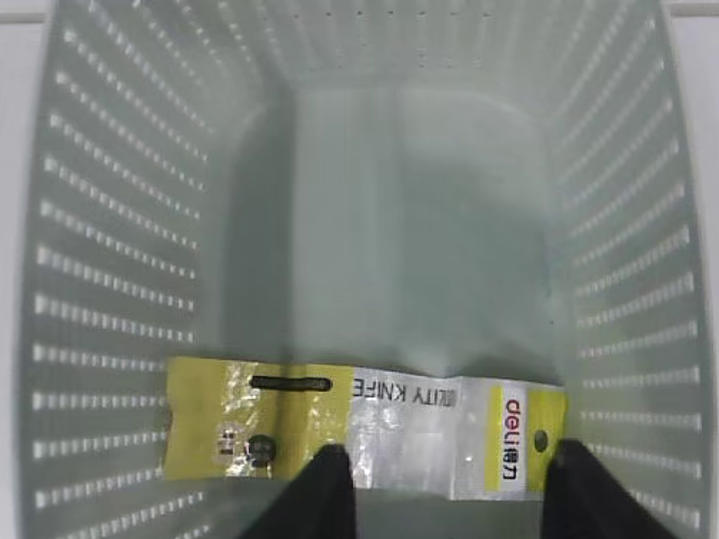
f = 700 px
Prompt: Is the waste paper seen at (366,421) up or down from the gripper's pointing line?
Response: Down.

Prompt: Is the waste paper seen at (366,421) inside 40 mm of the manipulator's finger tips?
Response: Nope.

